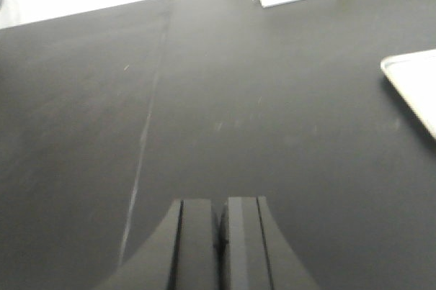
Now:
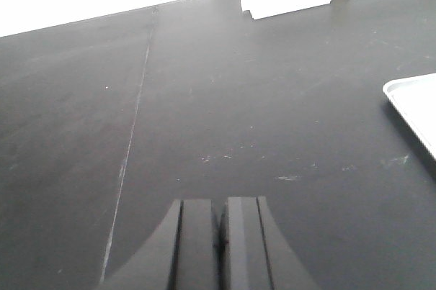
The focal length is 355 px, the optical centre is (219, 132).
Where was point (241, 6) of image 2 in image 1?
out of view
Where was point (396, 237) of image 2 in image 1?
[384, 185]
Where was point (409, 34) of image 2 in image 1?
[409, 19]
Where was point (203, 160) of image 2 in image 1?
[215, 127]
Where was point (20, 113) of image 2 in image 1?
[48, 90]
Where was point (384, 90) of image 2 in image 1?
[382, 66]
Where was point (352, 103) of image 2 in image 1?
[352, 79]
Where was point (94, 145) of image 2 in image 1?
[116, 116]
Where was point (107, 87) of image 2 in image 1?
[126, 67]
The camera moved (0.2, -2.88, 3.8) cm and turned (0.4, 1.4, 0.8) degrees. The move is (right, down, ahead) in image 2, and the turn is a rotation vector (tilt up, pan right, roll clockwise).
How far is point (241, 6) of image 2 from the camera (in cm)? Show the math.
In image 1: out of view, so can't triangulate
Estimated depth ≈ 65.0 cm
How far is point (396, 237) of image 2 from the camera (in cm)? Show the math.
In image 1: (384, 185)
Lens distortion: small
Without the rotation = (384, 185) rotated by (-0.4, -1.4, -0.8) degrees = (374, 185)
Disparity in y = 185 − 237 = -52 px
Pixels from centre = 185 − 132 = 53 px
Depth = (focal length × move down − pixels from centre × move ahead) / disparity = (355 × (-2.88) − 53 × 3.8) / (-52) = (-1022.4 − 201.4) / (-52) = -1223.8 / (-52) = 23.5 cm
